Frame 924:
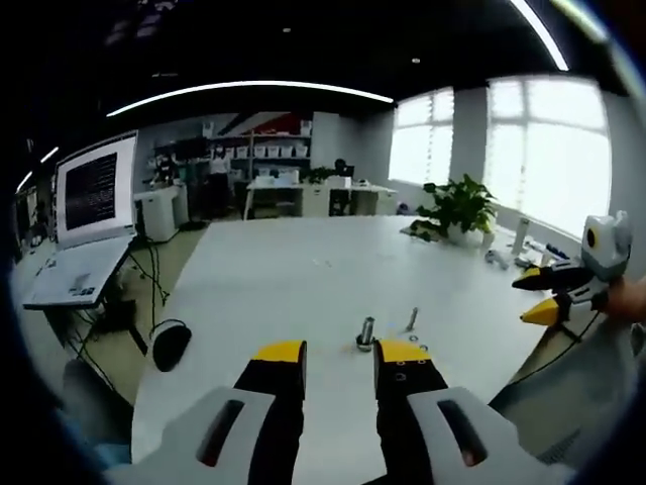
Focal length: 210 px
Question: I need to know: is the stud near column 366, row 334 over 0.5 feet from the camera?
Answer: Yes

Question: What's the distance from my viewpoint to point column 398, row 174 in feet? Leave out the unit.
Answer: 13.3

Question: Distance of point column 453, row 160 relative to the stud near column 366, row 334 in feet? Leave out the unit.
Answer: 10.1

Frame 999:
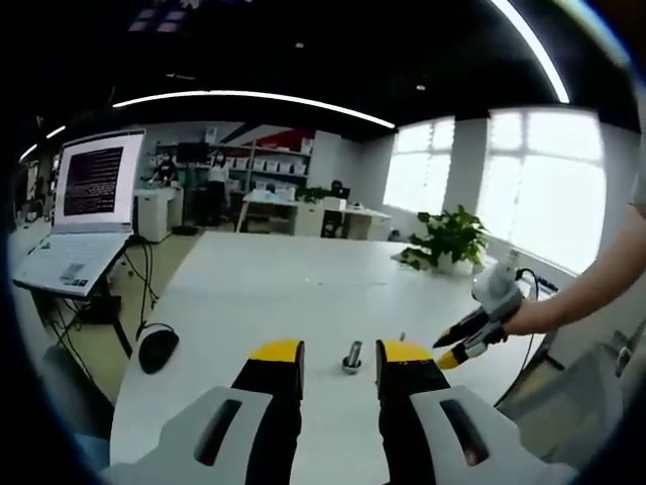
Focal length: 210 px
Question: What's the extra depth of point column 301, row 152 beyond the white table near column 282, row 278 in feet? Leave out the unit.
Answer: 14.1

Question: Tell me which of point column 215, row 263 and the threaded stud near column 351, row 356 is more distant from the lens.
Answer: point column 215, row 263

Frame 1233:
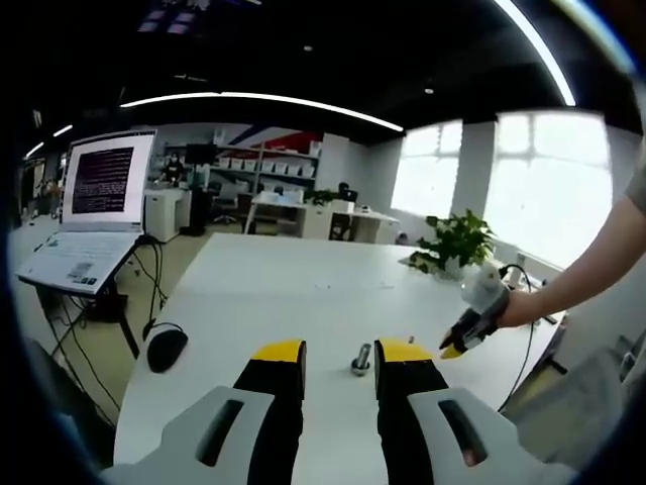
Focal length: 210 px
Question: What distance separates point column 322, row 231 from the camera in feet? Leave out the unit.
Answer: 10.7

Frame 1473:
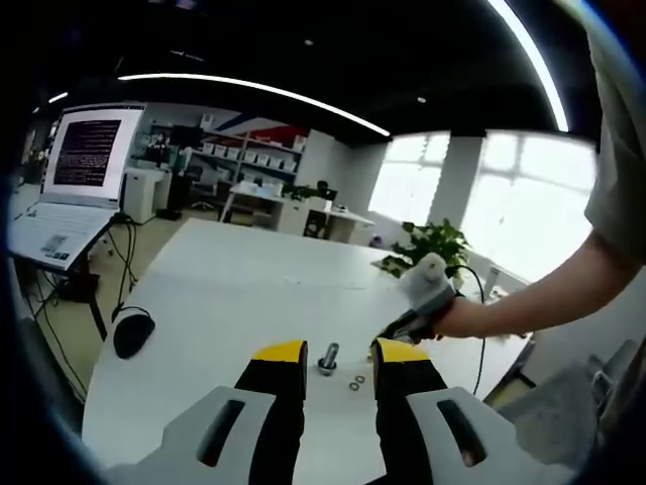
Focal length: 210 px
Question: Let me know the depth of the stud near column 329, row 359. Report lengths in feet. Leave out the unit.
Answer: 1.1

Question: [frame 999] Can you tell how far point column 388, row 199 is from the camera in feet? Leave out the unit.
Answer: 14.3

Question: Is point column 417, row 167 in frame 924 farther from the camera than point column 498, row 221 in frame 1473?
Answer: Yes

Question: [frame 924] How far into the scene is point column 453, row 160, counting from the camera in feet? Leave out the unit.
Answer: 8.4

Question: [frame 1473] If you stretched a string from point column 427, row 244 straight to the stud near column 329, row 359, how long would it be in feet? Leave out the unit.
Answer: 2.8

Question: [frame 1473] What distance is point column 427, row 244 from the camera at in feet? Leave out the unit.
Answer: 3.3

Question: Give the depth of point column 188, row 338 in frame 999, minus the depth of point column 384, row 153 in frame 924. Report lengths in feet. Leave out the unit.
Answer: -13.4

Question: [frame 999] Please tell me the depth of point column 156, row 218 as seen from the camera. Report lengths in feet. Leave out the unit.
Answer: 7.5

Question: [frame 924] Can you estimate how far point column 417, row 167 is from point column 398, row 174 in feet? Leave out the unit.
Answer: 2.0

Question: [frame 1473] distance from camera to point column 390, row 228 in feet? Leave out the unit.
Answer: 13.1

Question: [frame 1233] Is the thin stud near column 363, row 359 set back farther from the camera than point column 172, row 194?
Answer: No

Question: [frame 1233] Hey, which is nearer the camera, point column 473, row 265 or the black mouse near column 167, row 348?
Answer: black mouse near column 167, row 348

